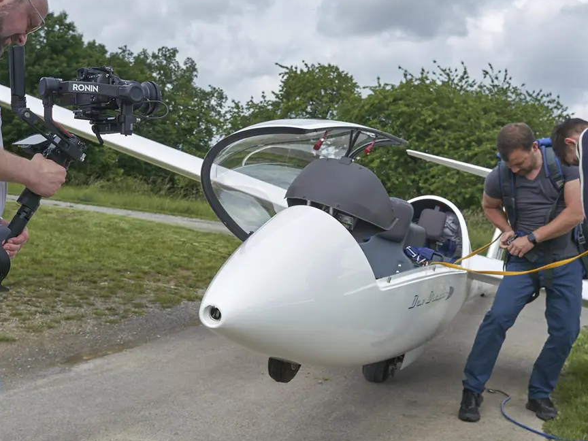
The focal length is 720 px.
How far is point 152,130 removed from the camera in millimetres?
34606

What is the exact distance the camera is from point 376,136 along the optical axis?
4720 millimetres

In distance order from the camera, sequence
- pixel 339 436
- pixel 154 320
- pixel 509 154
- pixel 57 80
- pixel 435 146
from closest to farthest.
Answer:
pixel 57 80
pixel 339 436
pixel 509 154
pixel 154 320
pixel 435 146

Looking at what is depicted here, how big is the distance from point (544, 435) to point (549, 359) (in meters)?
0.65

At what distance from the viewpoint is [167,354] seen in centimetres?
567

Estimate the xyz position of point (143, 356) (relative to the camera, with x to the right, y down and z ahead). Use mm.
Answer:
(-1175, 1067, 5542)

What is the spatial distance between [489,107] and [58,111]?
66.9 feet

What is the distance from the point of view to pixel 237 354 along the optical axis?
583 cm

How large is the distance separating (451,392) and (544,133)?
74.9 feet

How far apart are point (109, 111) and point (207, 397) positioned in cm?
257

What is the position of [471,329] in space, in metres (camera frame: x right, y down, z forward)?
(1.87, 1.16, 7.65)

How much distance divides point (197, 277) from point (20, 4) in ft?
24.4

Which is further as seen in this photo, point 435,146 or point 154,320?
point 435,146

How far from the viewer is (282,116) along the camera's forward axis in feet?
88.9

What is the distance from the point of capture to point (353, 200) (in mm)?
3978

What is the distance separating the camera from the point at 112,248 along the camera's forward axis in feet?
35.3

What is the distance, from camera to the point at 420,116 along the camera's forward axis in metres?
20.2

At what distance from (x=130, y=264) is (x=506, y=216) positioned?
227 inches

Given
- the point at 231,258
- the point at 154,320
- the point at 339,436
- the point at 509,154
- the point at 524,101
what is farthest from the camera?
the point at 524,101

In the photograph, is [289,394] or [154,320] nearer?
[289,394]

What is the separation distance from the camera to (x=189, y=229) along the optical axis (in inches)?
610

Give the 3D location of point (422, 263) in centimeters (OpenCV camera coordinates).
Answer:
(82, 28, 462)

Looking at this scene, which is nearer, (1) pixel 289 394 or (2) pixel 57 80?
(2) pixel 57 80
